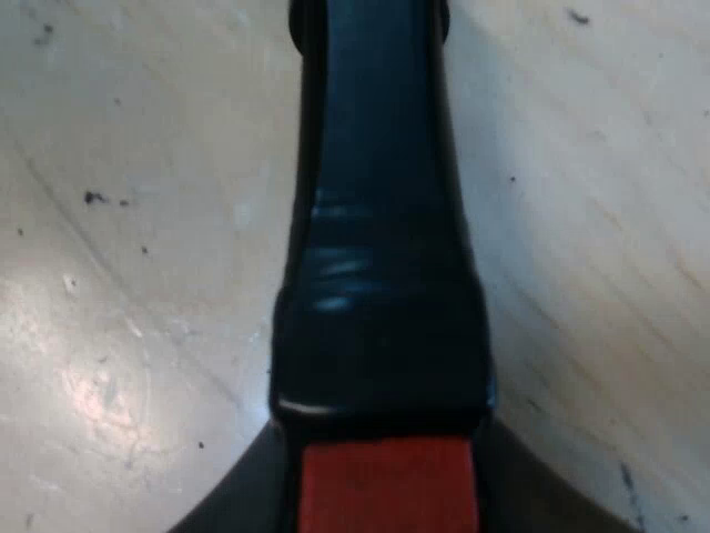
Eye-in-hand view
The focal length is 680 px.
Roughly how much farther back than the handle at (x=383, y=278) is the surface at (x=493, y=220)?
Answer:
~0.052 m
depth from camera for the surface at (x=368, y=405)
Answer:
~0.078 m
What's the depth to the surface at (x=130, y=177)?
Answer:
~0.138 m
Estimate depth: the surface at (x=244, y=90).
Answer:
~0.142 m
